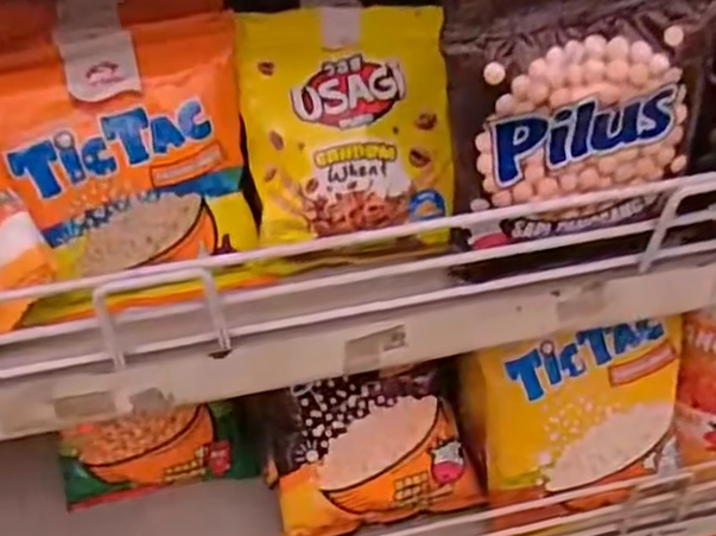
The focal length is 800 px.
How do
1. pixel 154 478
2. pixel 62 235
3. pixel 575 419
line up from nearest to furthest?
pixel 62 235 → pixel 575 419 → pixel 154 478

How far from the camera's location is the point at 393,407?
17.80 inches

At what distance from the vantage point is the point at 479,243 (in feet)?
1.033

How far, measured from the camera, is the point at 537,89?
278 mm

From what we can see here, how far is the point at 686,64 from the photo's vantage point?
0.288 m

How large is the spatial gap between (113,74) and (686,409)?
0.360 metres

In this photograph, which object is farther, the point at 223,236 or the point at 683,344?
the point at 683,344

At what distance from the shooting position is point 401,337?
33.0 centimetres

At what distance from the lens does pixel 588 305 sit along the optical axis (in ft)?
1.106

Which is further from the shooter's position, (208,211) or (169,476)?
(169,476)

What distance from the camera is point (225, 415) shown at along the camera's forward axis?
1.562 feet

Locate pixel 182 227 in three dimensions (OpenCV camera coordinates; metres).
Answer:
(-0.070, -0.016, 0.322)

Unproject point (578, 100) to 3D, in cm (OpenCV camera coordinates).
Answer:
(7.6, -5.8, 28.5)

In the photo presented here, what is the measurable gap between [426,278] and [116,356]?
126 millimetres

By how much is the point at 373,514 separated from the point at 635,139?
0.264 metres

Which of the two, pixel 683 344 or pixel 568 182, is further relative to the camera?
pixel 683 344

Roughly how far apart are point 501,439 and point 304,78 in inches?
8.98

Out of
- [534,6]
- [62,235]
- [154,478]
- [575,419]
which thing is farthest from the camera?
[154,478]

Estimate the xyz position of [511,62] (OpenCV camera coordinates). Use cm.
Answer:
(5.1, -6.8, 27.6)

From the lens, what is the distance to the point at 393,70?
32.4cm

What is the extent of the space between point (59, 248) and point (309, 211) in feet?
0.324

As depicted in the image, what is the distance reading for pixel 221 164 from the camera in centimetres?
32.2

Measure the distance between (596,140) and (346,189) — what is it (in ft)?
0.314
